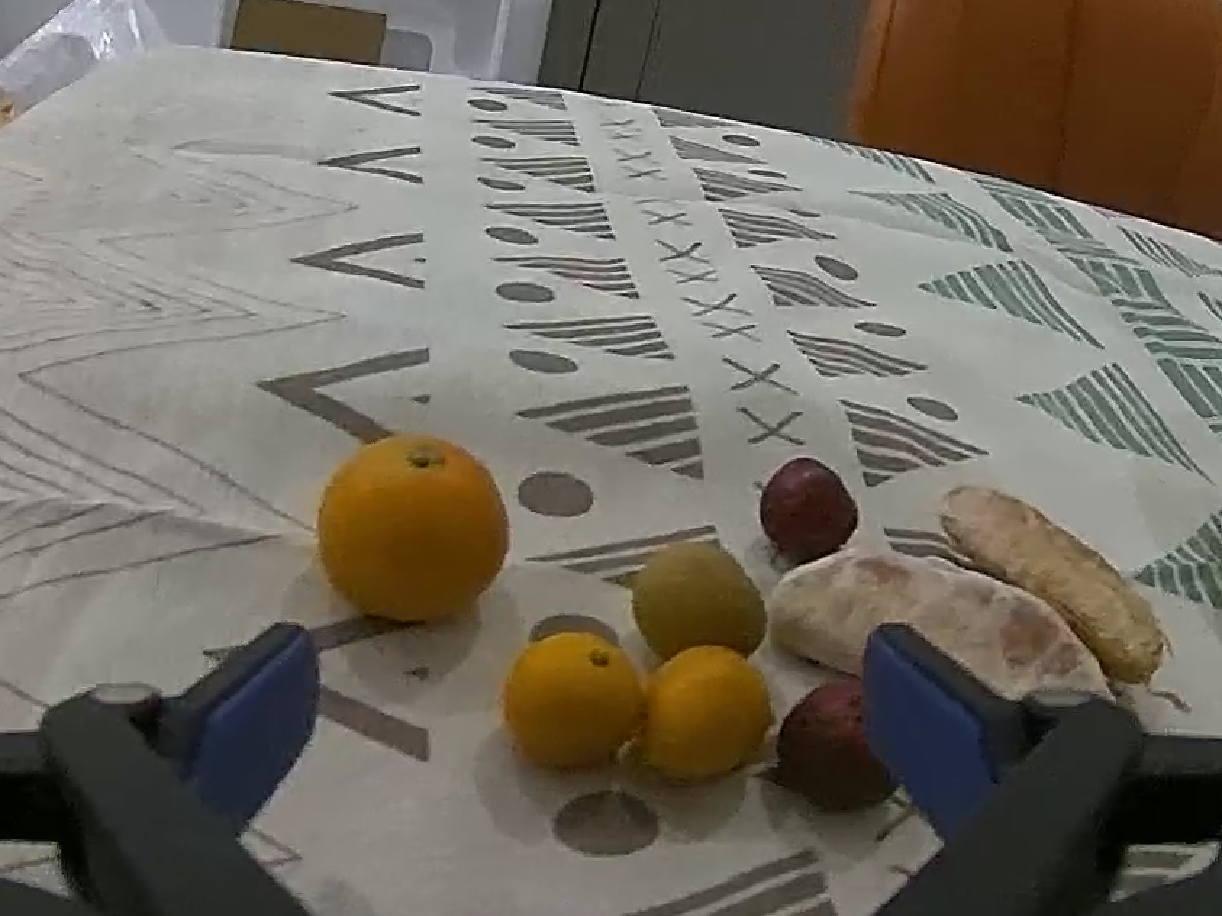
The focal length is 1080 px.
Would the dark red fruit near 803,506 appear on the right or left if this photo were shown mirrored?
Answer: Left.
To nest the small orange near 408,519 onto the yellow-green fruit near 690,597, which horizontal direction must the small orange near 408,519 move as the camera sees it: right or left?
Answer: Right.
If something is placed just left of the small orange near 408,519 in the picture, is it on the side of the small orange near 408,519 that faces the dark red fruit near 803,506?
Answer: No.
